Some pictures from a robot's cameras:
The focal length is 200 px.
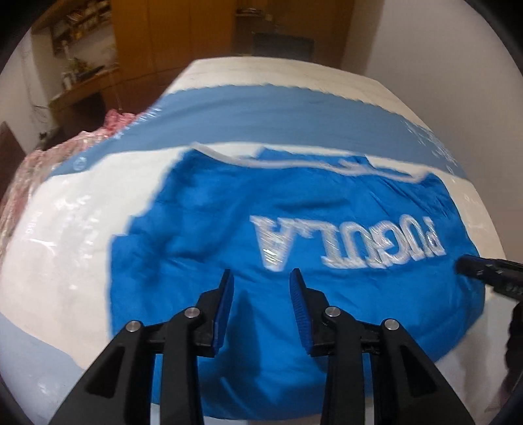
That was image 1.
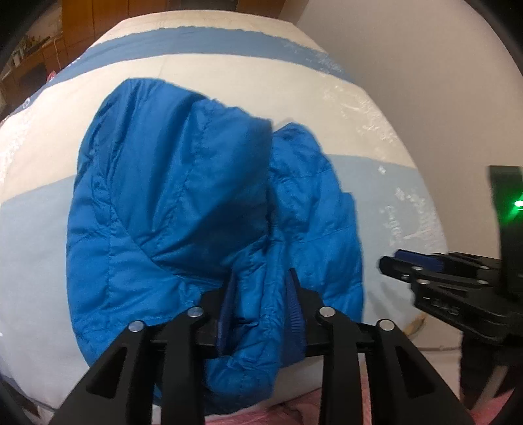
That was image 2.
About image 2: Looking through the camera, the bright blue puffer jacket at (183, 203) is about 10.0 cm away.
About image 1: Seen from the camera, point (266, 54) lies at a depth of 99.4 cm.
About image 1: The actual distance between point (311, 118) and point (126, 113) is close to 104.8 cm.
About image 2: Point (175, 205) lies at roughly 10.1 cm from the camera.
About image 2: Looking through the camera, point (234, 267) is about 11.9 cm away.
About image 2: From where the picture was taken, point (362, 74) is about 54.1 cm away.
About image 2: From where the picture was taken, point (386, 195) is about 35.2 cm away.
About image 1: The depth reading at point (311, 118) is 37.8 cm.
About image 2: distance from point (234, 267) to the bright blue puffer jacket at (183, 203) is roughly 4.8 cm
